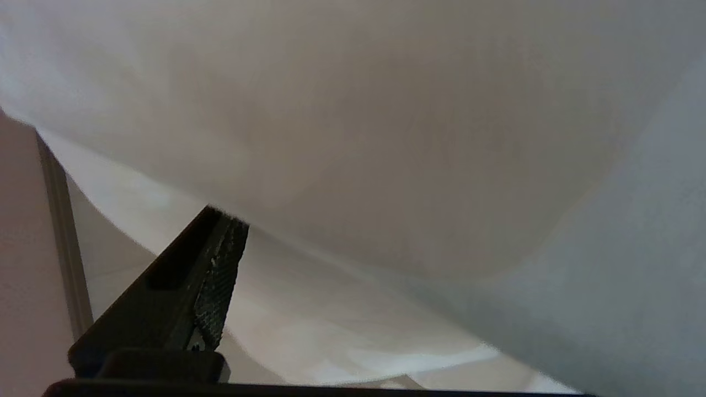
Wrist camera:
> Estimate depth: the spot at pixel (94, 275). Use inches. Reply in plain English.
The spot at pixel (94, 275) sits 31.9 in from the camera.
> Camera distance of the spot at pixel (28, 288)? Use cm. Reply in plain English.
The z-distance from the camera to the spot at pixel (28, 288) is 71.6 cm.
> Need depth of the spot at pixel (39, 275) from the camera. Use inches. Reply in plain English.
The depth of the spot at pixel (39, 275) is 29.5 in.
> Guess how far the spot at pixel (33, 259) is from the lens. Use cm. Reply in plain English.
The camera is separated from the spot at pixel (33, 259) by 74.1 cm.
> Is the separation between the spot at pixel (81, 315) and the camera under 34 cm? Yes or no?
No.
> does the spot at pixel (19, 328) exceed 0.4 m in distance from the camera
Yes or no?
Yes.
